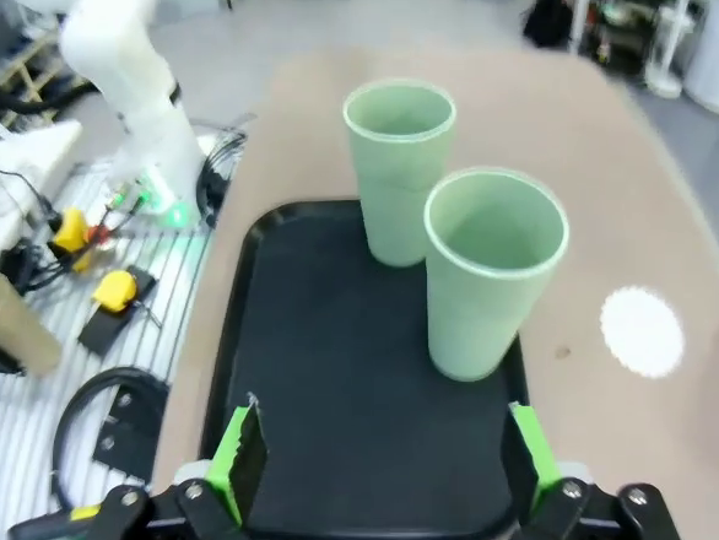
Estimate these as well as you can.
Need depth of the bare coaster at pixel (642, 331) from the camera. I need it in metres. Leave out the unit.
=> 0.371
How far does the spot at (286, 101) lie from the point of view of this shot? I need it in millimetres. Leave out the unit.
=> 643
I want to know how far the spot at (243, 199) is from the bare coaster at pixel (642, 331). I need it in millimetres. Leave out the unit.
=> 458
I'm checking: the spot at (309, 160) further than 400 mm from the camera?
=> Yes.
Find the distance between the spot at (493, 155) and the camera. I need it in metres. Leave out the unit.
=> 0.534
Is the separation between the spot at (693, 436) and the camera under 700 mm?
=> Yes.
